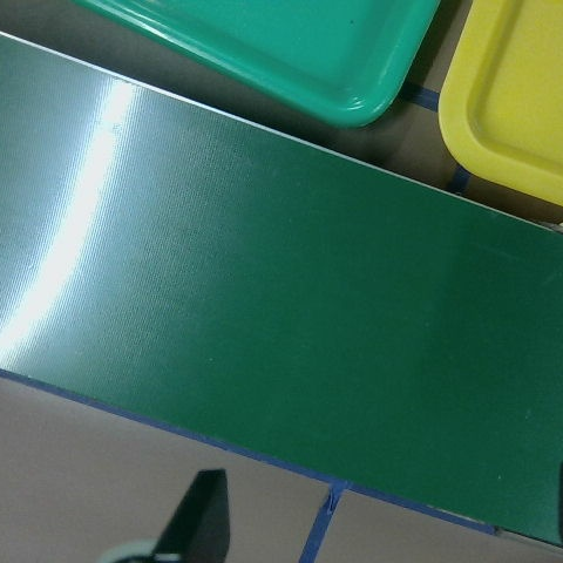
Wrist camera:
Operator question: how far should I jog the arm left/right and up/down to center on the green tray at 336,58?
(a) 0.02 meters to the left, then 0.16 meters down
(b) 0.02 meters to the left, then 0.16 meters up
b
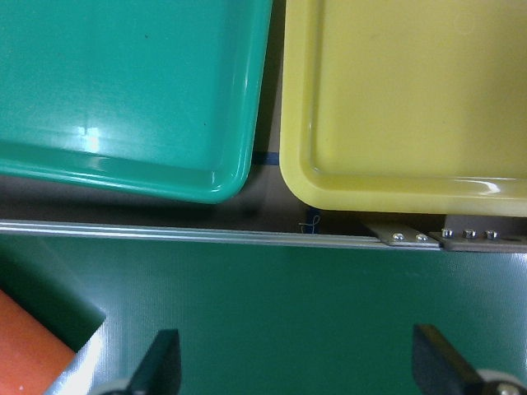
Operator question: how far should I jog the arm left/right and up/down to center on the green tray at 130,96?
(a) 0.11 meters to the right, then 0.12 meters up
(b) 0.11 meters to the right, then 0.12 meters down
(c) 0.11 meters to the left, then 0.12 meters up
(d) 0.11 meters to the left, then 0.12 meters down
c
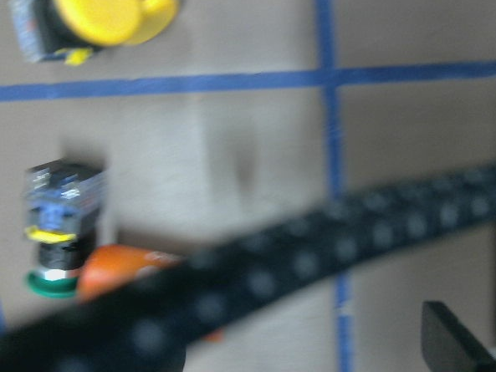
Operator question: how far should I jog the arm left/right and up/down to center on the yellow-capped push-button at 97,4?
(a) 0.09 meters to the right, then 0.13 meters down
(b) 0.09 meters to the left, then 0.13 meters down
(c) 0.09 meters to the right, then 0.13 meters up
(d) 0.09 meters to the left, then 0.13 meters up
d
